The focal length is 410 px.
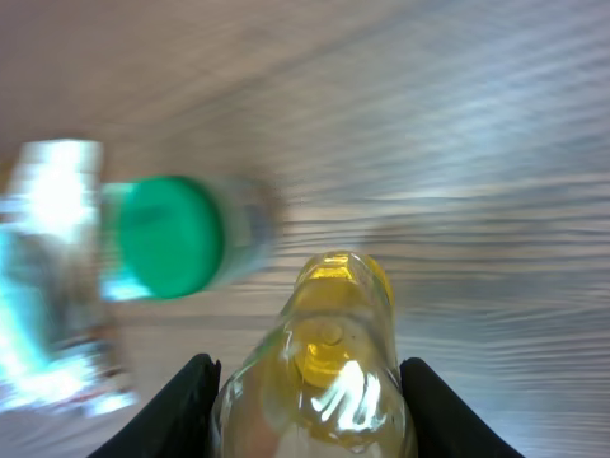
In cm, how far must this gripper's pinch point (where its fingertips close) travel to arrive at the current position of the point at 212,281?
13.4

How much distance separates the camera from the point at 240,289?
293 mm

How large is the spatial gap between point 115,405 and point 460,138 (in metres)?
0.333

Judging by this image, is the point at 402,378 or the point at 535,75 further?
the point at 535,75

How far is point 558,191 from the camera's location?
21.1cm

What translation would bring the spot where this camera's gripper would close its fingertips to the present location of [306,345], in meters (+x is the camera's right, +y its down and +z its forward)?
(-0.003, -0.011, -0.012)

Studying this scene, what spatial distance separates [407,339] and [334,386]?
0.611 ft

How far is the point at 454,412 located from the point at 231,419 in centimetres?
4.0

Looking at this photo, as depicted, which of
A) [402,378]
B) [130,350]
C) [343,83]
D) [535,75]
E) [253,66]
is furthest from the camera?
[130,350]

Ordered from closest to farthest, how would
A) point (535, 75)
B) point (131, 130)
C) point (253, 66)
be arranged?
point (535, 75) < point (253, 66) < point (131, 130)

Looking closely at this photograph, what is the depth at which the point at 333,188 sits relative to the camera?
0.260m

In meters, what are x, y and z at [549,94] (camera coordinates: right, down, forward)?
(0.128, -0.070, 0.209)

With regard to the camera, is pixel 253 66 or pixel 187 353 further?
pixel 187 353

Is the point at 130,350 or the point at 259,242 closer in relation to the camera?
the point at 259,242

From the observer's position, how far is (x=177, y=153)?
0.303 m

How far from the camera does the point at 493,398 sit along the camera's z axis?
23.4 cm

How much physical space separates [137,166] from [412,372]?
289 mm

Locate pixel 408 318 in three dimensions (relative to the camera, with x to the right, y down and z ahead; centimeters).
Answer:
(6.3, 5.4, 24.9)

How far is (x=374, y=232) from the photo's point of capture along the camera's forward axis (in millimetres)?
252

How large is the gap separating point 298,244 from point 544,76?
170 millimetres

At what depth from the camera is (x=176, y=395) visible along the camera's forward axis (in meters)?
0.074

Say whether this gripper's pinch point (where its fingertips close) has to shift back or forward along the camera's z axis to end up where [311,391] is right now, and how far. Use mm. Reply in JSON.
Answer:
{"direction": "back", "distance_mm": 18}

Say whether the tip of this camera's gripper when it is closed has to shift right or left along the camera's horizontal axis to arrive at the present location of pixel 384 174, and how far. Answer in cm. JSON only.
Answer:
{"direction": "right", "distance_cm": 4.4}

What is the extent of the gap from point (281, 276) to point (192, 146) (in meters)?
0.113

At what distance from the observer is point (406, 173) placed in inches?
9.50

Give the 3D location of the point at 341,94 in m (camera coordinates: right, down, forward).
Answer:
(0.022, -0.082, 0.252)

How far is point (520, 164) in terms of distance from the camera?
0.217m
